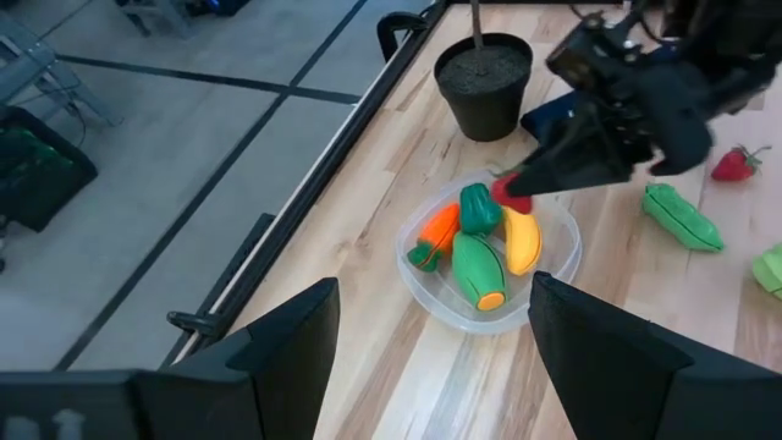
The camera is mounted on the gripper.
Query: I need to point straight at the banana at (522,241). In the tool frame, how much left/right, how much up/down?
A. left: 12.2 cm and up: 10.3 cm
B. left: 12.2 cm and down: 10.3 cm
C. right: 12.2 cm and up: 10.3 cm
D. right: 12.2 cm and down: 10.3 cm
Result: D
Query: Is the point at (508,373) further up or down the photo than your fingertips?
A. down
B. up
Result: A
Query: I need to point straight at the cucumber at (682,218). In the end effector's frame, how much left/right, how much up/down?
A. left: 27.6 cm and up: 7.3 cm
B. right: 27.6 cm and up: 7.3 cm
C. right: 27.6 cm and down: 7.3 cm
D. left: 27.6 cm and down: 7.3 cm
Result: C
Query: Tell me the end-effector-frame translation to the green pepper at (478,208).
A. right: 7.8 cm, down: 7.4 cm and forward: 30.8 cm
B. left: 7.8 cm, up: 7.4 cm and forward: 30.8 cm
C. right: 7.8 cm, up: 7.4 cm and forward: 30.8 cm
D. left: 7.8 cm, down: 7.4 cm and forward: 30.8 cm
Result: A
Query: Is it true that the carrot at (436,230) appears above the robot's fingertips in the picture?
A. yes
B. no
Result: A
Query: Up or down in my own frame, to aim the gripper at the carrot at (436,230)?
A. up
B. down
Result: B
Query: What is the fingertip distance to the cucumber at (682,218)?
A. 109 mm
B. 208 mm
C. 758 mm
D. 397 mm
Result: D
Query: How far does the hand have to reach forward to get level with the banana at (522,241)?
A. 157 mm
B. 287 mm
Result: B
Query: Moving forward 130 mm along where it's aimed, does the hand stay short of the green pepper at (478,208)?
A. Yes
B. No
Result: A
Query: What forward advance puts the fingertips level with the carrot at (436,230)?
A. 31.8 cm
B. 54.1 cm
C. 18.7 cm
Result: A
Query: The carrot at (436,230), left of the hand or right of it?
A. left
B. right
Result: B
